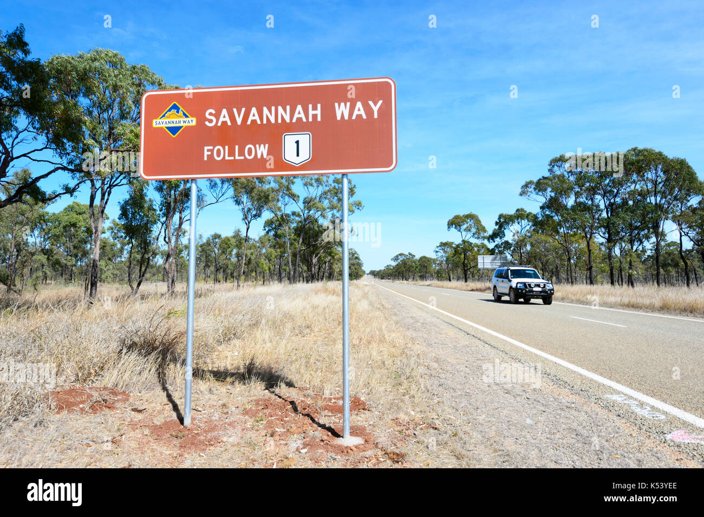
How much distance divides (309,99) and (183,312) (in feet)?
15.9

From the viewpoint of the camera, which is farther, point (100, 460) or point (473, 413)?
point (473, 413)

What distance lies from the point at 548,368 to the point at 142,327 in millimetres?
6063

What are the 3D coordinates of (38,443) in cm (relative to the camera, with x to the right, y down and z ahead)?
(-248, 146, 287)

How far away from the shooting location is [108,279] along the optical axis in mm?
59938

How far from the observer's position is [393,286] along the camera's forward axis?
64.4m

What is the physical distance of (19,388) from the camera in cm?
338

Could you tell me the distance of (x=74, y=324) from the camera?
5.32m

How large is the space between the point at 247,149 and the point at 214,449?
2.94 metres

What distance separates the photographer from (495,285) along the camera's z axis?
20.8 metres

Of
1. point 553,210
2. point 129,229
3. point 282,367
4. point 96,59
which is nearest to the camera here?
point 282,367

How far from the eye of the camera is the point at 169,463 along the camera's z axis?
9.26 ft

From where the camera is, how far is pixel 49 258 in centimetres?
4078

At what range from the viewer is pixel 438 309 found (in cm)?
1518

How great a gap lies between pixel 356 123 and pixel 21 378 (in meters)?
4.21

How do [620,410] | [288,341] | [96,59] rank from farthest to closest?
[96,59] > [288,341] > [620,410]

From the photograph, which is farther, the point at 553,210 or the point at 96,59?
the point at 553,210

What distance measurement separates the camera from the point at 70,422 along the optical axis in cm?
329

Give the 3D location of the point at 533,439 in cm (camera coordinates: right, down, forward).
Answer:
(156, 156, 313)

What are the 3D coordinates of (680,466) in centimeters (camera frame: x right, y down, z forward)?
(241, 153, 266)

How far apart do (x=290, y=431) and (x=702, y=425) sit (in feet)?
12.5

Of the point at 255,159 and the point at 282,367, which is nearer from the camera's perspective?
the point at 255,159
